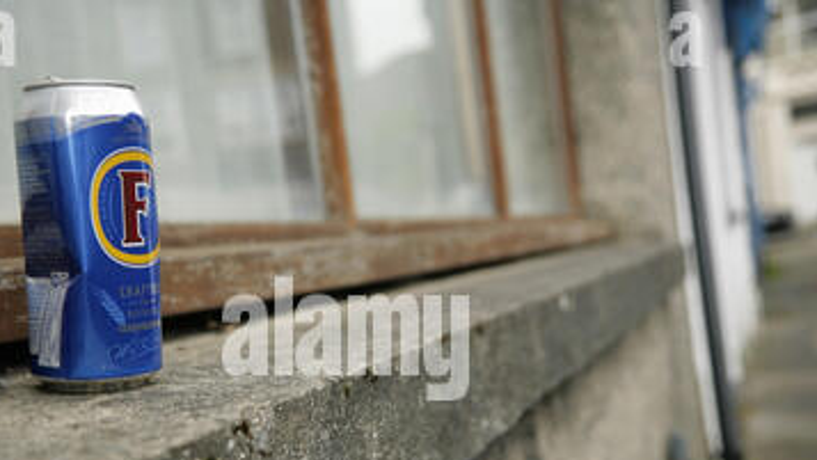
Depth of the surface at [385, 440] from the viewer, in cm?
The camera is 67.9cm from the surface at [385, 440].
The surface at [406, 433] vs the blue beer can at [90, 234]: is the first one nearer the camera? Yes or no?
no
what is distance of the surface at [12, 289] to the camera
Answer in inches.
Around 26.4in.
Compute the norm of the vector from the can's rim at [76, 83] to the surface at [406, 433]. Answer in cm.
Looks like 27.2cm.
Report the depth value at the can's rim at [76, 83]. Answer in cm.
The camera is 58.1cm from the can's rim at [76, 83].
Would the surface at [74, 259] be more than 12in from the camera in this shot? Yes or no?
yes
